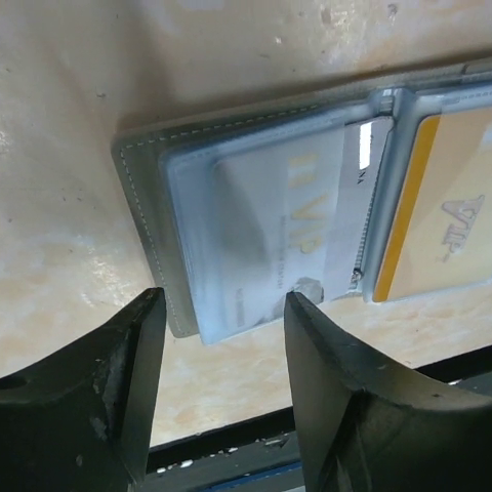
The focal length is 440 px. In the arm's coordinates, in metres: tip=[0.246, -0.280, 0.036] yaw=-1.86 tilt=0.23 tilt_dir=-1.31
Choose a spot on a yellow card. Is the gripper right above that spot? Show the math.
Yellow card: pixel (487, 149)
Where the gripper would land: (216, 285)
Gap right in the picture ≈ 0.086 m
Gap up in the picture ≈ 0.045 m
Picture right, in the arm's axes = (cos(yaw), sin(yaw)) = (cos(-1.86), sin(-1.86)) = (-0.285, -0.958)
Picture up, in the arm's axes = (-sin(yaw), cos(yaw)) = (0.958, -0.285)
Move = gap right * picture right + gap up * picture up = 0.086 * (-0.285, -0.958) + 0.045 * (0.958, -0.285) = (0.019, -0.095) m
Goal = tip + move = (0.246, -0.280) + (0.019, -0.095) = (0.265, -0.375) m
Distance to move = sqrt(0.019^2 + (-0.095)^2) = 0.097 m
Lined up (within 0.02 m)? 0.097 >= 0.02, so no
